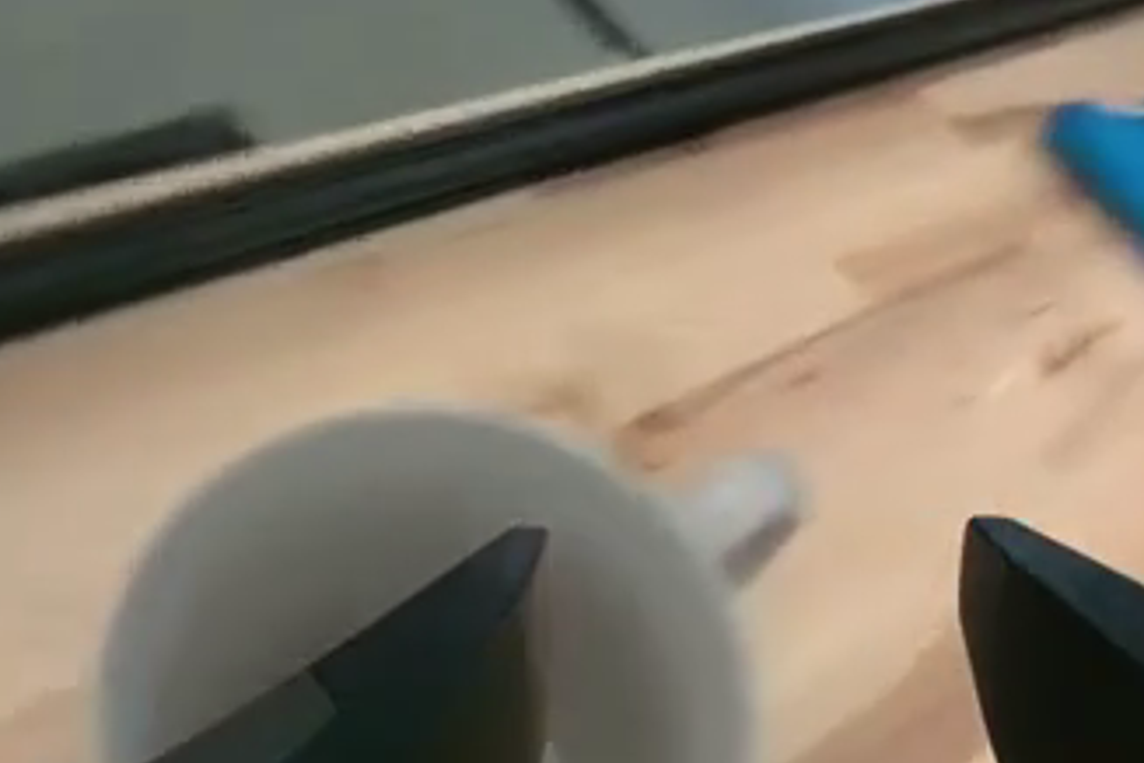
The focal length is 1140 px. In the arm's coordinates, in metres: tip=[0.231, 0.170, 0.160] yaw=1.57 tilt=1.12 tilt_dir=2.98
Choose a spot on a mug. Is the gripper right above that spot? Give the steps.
Mug: pixel (362, 502)
Spot straight below the gripper: below the picture
Gap right in the picture ≈ -0.037 m
Gap up in the picture ≈ 0.057 m
Picture right, in the arm's axes = (cos(yaw), sin(yaw)) = (cos(1.57), sin(1.57)) = (0.001, 1.000)
Picture up, in the arm's axes = (-sin(yaw), cos(yaw)) = (-1.000, 0.001)
Move = gap right × picture right + gap up × picture up = -0.037 × (0.001, 1.000) + 0.057 × (-1.000, 0.001) = (-0.057, -0.037) m
Goal = tip + move = (0.231, 0.170) + (-0.057, -0.037) = (0.174, 0.133) m
Distance to move = √((-0.057)² + (-0.037)²) = 0.068 m
Lined up (within 0.02 m)? 0.068 ≥ 0.02, so no
